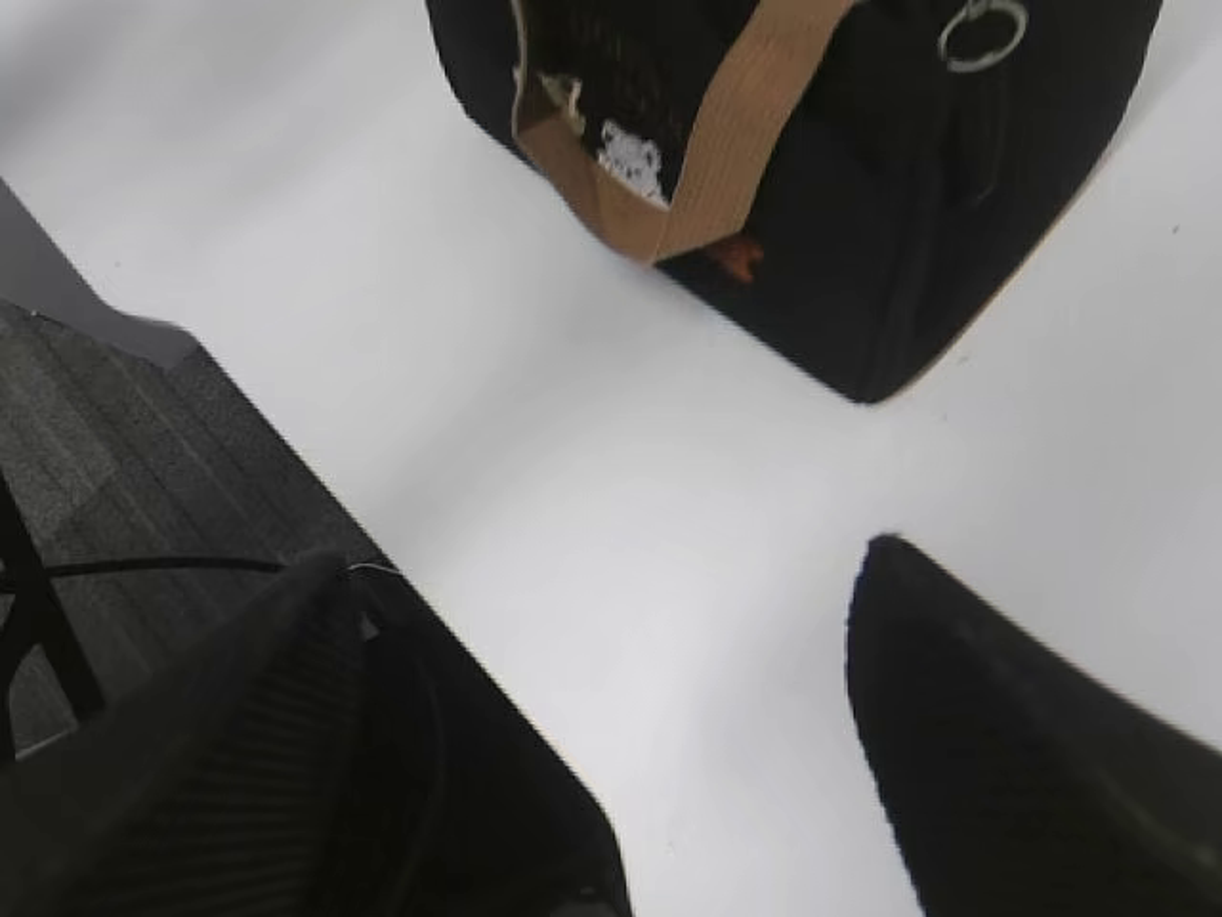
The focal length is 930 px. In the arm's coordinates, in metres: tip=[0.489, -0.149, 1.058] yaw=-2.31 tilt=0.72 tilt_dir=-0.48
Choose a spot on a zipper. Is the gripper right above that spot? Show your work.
Zipper: pixel (978, 31)
Where the gripper would land: (742, 657)
Error right in the image ≈ 0.082 m
Error up in the image ≈ 0.165 m
Image right, in the arm's axes = (cos(yaw), sin(yaw)) = (cos(-2.31), sin(-2.31)) = (-0.674, -0.739)
Image up, in the arm's axes = (-sin(yaw), cos(yaw)) = (0.739, -0.674)
Move = error right × image right + error up × image up = 0.082 × (-0.674, -0.739) + 0.165 × (0.739, -0.674) = (0.067, -0.172) m
Target = tip + move = (0.489, -0.149) + (0.067, -0.172) = (0.556, -0.321) m
Distance to move = √(0.067² + (-0.172)²) = 0.185 m
Lined up (within 0.02 m)? 0.185 ≥ 0.02, so no
